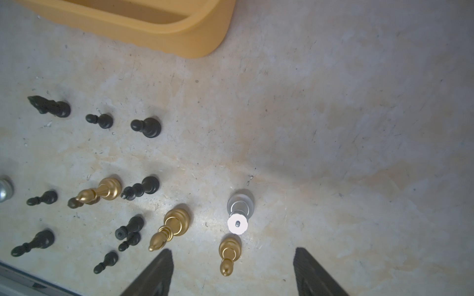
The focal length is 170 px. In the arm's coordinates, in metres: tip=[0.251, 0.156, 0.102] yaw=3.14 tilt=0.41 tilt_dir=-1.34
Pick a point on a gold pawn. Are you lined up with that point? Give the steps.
Gold pawn: pixel (229, 252)
Going straight down, the gripper lands at: (243, 199)
Offset right in the picture ~ -0.014 m
Offset up in the picture ~ -0.056 m
Picture right, in the arm's axes = (cos(yaw), sin(yaw)) = (cos(3.14), sin(3.14)) = (-1.000, 0.002)
Picture up, in the arm's axes = (-sin(yaw), cos(yaw)) = (-0.002, -1.000)
Move = offset right * picture right + offset up * picture up = -0.014 * (-1.000, 0.002) + (-0.056) * (-0.002, -1.000) = (0.014, 0.056) m
Target = tip + move = (0.251, 0.156) + (0.014, 0.056) = (0.265, 0.212) m
Distance to move = sqrt(0.014**2 + 0.056**2) = 0.058 m
Lined up (within 0.02 m)? 0.058 >= 0.02, so no
